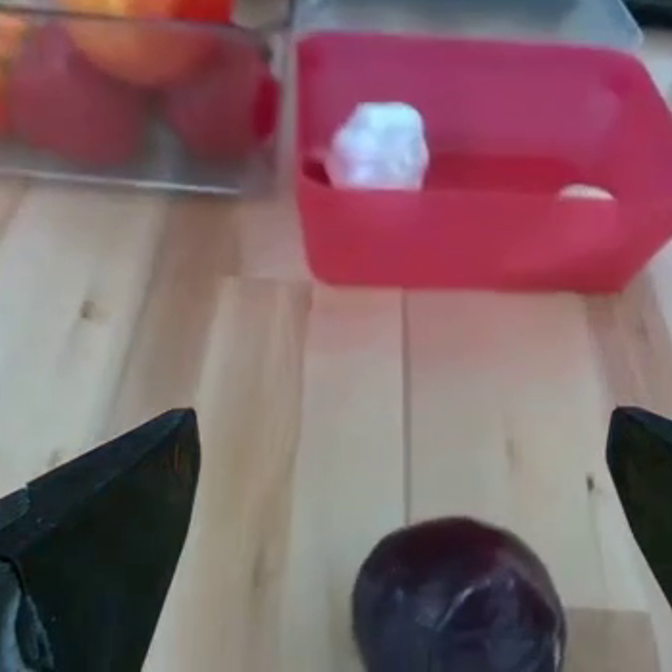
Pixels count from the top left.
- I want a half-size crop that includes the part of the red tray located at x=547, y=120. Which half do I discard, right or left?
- Left.
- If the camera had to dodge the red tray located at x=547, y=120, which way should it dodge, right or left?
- Left.
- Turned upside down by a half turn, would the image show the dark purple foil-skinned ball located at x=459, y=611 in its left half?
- Yes.
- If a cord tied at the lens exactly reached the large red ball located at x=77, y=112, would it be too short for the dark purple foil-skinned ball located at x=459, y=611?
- No.
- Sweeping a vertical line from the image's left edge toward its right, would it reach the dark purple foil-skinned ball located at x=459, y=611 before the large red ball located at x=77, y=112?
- No.
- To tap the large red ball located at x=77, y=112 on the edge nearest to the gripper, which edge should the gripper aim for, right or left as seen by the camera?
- Right.
